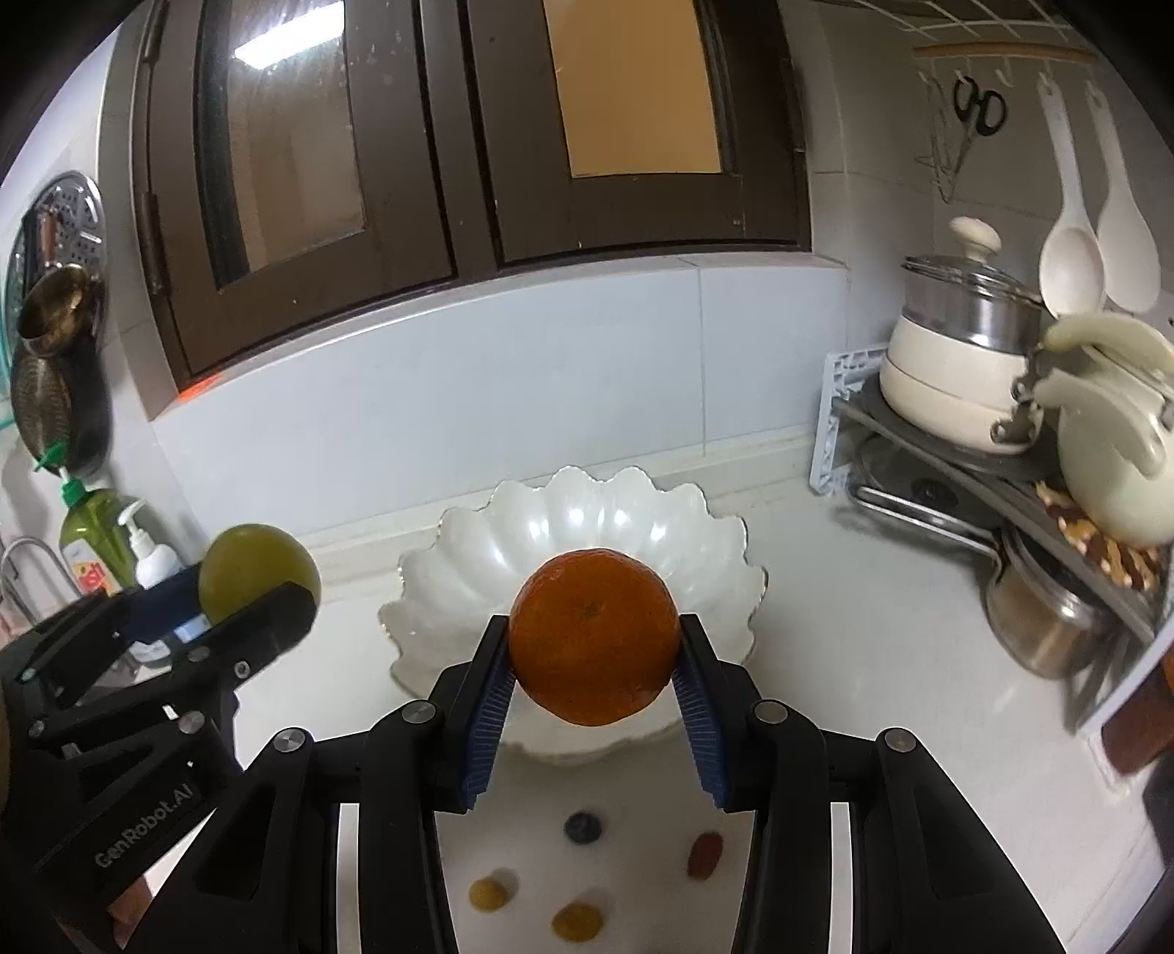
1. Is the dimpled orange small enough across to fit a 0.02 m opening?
No.
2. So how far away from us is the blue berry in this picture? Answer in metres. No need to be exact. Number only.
0.22
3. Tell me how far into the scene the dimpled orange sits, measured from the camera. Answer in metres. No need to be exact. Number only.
0.10
